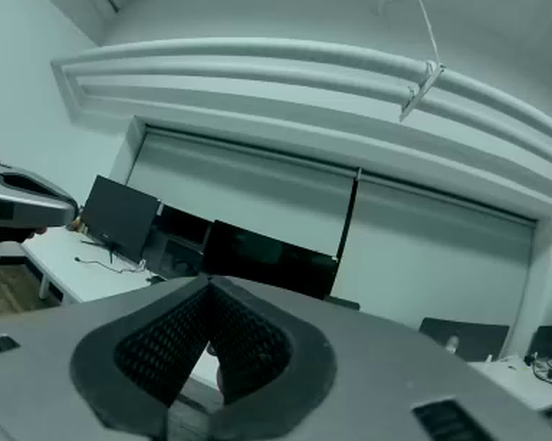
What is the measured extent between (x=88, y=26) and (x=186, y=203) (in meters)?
2.308

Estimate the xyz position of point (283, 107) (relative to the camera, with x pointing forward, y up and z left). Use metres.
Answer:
(1.283, 0.707, -0.079)

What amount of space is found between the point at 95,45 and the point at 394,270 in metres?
3.424

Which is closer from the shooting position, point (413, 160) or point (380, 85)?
point (380, 85)

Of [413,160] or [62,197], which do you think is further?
[413,160]

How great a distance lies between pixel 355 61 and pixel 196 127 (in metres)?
1.138

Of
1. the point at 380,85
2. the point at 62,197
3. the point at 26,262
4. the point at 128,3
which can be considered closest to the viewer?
the point at 62,197

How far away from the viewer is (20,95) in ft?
2.606

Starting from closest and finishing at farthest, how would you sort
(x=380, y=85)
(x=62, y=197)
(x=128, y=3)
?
(x=62, y=197) < (x=380, y=85) < (x=128, y=3)

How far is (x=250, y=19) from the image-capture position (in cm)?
131.9

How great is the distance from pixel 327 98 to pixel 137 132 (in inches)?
61.41

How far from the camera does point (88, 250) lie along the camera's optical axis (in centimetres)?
105.7

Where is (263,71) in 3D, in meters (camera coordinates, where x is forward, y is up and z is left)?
(1.003, 0.788, 0.026)

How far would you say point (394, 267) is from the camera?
4.877 ft

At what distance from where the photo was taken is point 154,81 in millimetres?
1352

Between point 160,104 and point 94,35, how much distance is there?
4.747 feet

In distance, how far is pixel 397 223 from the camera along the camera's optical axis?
1.505 m

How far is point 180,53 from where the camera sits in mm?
881

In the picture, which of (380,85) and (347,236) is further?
(347,236)

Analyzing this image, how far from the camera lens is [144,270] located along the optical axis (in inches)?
48.12

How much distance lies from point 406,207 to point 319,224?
619 mm

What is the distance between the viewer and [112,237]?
1165 mm

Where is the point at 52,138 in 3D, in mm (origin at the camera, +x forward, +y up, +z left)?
(1253, 701, 2083)
